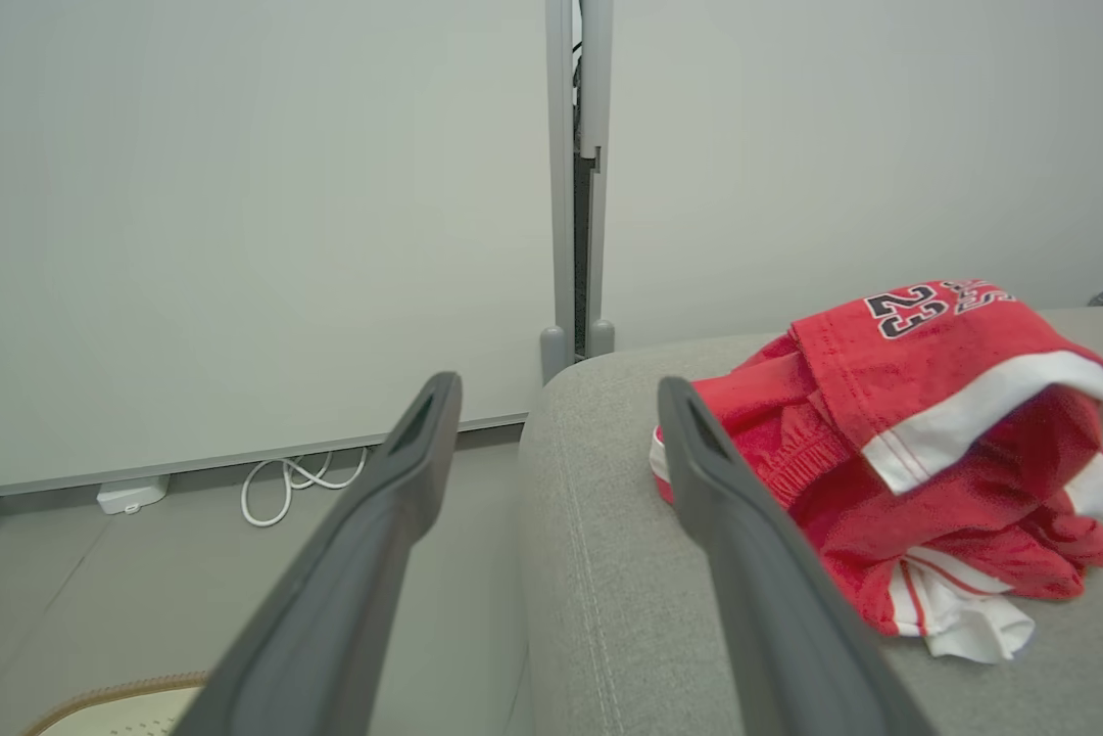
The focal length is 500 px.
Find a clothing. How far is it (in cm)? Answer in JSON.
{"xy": [918, 449], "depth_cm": 22.0}
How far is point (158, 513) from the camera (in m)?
0.790
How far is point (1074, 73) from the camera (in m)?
0.703
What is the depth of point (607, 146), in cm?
65.4
